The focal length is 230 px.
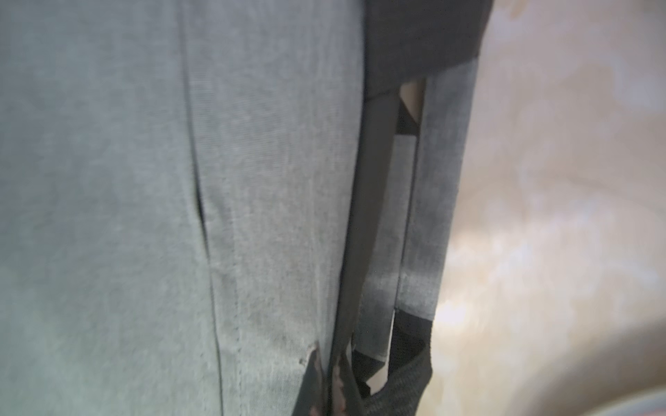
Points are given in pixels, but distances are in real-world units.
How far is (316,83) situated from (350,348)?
0.302ft

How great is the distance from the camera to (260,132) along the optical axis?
3.08 inches

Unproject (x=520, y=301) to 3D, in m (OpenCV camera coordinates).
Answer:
(0.094, 0.039, 0.114)

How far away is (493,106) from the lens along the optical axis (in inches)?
3.96

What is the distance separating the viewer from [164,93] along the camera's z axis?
8.0cm

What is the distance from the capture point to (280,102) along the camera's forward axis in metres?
0.08

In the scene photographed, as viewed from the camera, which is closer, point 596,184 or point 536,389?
point 596,184

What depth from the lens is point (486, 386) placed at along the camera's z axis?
0.13 meters

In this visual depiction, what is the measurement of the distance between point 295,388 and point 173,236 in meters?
0.10

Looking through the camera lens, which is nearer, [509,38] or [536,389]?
[509,38]

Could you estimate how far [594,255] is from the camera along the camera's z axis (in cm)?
10.2

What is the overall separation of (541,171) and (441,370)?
110 millimetres

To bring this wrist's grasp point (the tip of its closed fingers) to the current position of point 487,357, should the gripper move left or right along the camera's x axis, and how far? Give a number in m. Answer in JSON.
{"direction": "right", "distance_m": 0.084}

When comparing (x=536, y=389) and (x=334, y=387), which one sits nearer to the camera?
(x=334, y=387)

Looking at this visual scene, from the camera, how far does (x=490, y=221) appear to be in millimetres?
110

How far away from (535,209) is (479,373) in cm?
8.7

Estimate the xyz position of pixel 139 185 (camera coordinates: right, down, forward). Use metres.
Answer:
(-0.074, -0.011, 0.091)

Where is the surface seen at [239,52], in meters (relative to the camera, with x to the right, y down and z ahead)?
(-0.029, -0.049, 0.075)

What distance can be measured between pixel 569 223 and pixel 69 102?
0.672ft

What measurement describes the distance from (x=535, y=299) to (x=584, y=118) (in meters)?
0.08

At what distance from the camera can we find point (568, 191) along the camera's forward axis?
99 mm

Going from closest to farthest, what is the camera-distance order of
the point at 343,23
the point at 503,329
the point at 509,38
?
the point at 343,23
the point at 509,38
the point at 503,329

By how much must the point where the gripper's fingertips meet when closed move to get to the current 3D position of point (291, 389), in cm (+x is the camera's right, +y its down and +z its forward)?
(-2.1, 3.5, 3.0)

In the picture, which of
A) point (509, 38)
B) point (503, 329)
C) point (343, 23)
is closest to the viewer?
point (343, 23)

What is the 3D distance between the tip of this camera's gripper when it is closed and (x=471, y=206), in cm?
8.8

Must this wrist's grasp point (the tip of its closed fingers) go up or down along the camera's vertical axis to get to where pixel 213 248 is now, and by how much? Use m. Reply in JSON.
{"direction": "up", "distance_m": 0.039}

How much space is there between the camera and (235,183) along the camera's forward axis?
8.3 cm
